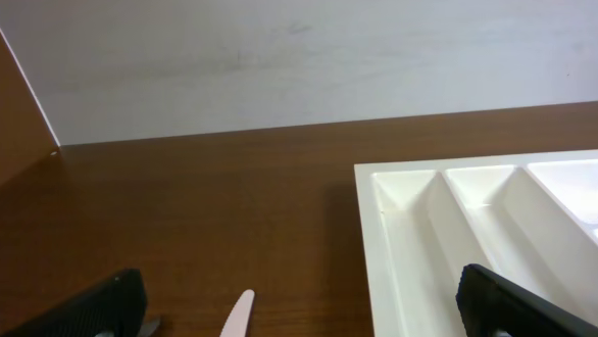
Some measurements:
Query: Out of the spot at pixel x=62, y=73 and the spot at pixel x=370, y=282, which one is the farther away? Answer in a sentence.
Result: Out of the spot at pixel x=62, y=73 and the spot at pixel x=370, y=282, the one further from the camera is the spot at pixel x=62, y=73.
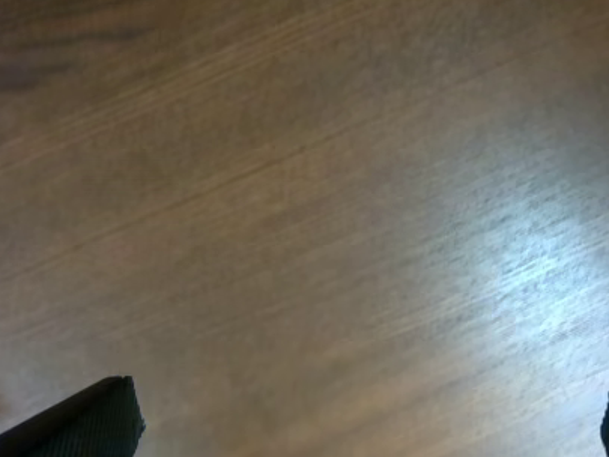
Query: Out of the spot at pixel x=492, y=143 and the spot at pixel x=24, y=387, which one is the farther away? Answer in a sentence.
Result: Out of the spot at pixel x=492, y=143 and the spot at pixel x=24, y=387, the one further from the camera is the spot at pixel x=24, y=387.
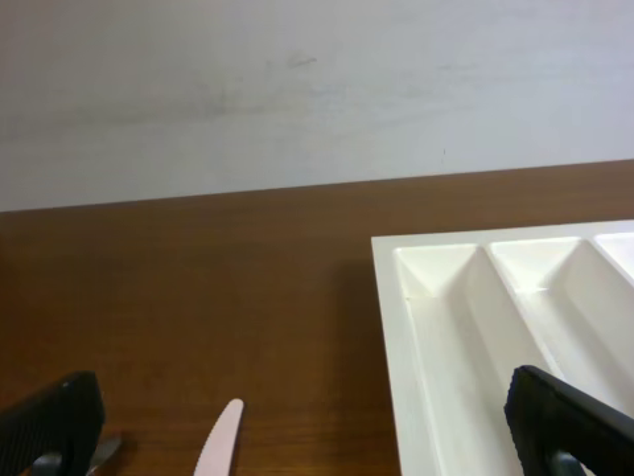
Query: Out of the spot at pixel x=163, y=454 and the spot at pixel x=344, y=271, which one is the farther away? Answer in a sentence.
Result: Out of the spot at pixel x=163, y=454 and the spot at pixel x=344, y=271, the one further from the camera is the spot at pixel x=344, y=271.
